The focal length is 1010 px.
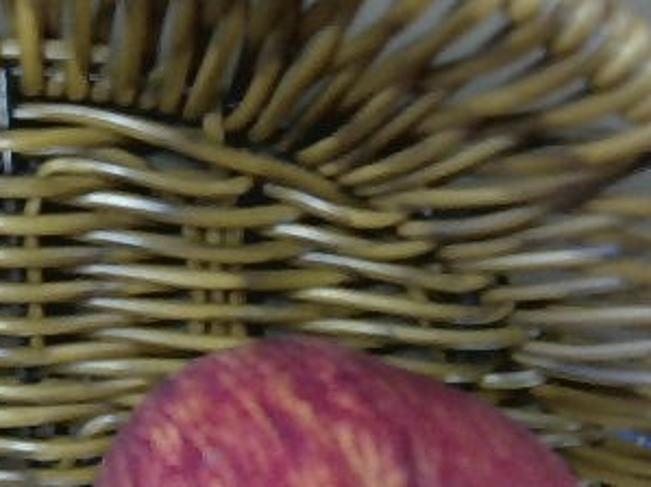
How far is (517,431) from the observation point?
0.116 metres

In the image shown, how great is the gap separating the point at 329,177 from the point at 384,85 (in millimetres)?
24

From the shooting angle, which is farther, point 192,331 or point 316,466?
point 192,331

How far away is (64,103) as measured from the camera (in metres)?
0.135

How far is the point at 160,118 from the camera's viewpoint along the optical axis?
136 millimetres

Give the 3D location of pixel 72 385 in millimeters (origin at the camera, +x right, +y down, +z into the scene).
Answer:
(-38, 22, 150)

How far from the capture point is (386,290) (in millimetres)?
152

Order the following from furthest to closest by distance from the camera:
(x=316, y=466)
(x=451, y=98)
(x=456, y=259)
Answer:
(x=456, y=259) → (x=451, y=98) → (x=316, y=466)

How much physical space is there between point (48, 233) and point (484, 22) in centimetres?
6.7

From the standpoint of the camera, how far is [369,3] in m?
0.113

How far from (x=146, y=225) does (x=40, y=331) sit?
0.022 m

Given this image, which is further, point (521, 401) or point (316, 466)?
point (521, 401)

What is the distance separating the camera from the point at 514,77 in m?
0.115

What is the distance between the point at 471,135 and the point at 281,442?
46 millimetres

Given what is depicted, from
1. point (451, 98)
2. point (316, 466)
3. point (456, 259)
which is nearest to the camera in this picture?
point (316, 466)

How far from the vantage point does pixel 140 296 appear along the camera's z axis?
0.147 m

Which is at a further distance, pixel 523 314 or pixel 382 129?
pixel 523 314

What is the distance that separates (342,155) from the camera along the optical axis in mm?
138

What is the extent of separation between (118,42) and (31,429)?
0.065 m

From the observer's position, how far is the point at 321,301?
5.95 inches

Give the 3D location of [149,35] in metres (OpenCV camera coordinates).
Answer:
(-0.021, -0.025, 0.121)

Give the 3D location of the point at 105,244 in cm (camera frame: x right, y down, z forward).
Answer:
(-3.1, 0.0, 14.2)

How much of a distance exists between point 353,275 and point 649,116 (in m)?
0.053
